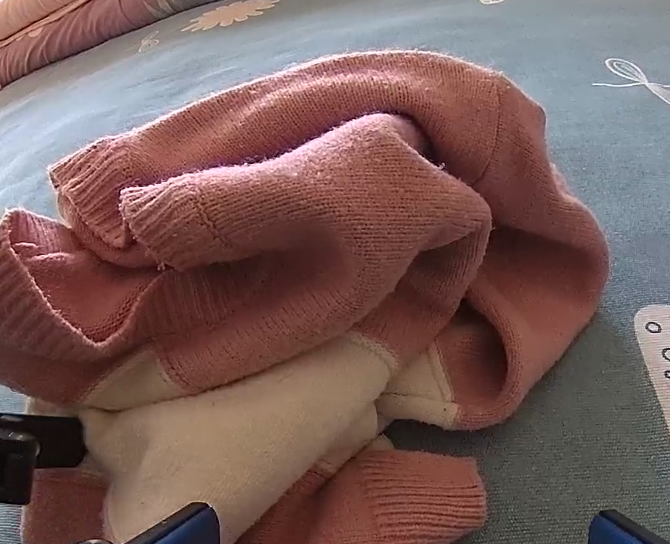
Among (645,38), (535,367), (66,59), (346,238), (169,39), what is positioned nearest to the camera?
(346,238)

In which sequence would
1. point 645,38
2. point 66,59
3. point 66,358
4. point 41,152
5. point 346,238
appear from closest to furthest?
point 346,238
point 66,358
point 645,38
point 41,152
point 66,59

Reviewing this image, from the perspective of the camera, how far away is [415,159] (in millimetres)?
174

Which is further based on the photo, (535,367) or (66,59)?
(66,59)

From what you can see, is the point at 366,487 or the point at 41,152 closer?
the point at 366,487

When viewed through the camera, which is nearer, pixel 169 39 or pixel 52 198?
pixel 52 198

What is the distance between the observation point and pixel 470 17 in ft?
1.846

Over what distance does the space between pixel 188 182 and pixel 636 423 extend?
7.35 inches

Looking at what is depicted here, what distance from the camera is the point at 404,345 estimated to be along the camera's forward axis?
0.667 feet

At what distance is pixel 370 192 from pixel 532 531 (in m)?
0.129

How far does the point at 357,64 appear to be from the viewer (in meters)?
0.209

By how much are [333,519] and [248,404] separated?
0.163 ft

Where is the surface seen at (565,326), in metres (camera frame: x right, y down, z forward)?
(0.097, 0.021, 0.231)

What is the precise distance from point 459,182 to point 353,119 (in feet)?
0.143

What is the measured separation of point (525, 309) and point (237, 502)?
13.5 cm

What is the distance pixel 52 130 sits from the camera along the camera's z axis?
64.0 centimetres

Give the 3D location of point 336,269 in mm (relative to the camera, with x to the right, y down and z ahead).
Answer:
(0, -1, 175)

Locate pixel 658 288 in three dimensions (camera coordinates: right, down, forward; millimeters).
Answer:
(151, 3, 243)

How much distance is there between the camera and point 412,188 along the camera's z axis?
17.2 cm

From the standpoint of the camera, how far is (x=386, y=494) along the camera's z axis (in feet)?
0.629

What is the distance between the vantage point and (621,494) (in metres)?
0.180

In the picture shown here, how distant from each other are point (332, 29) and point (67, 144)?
31.3 centimetres

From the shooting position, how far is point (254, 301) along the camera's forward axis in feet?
0.633
